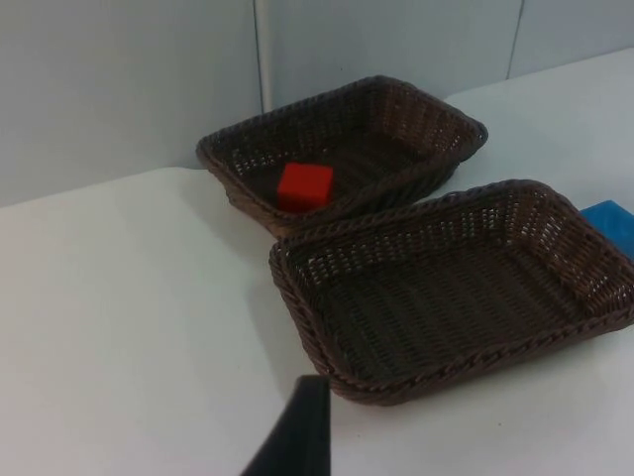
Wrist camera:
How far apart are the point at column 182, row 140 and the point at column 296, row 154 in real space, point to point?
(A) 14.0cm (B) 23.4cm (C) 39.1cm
A
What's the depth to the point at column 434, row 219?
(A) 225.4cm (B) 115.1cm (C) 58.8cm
C
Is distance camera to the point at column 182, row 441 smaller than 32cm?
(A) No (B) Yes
A
